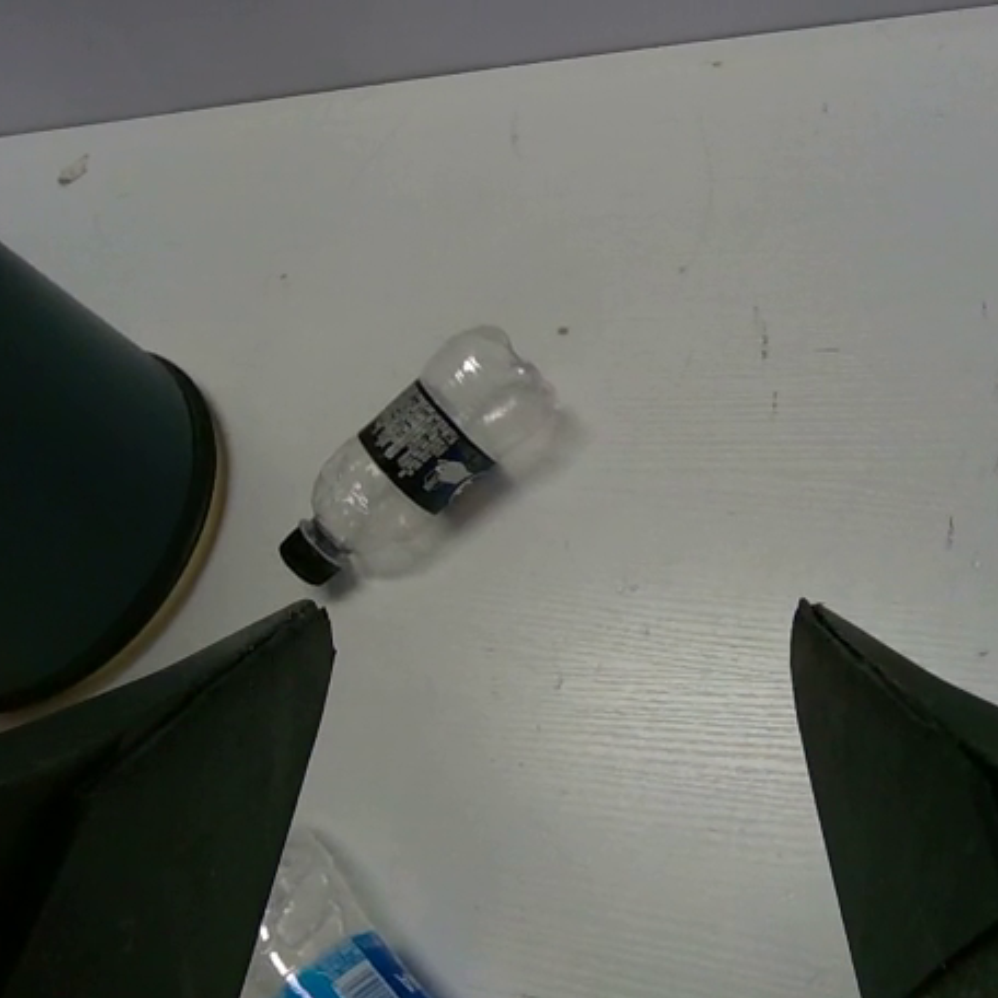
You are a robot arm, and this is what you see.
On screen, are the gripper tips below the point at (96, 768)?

no

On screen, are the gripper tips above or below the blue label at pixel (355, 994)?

above

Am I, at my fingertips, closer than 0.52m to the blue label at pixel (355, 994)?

yes

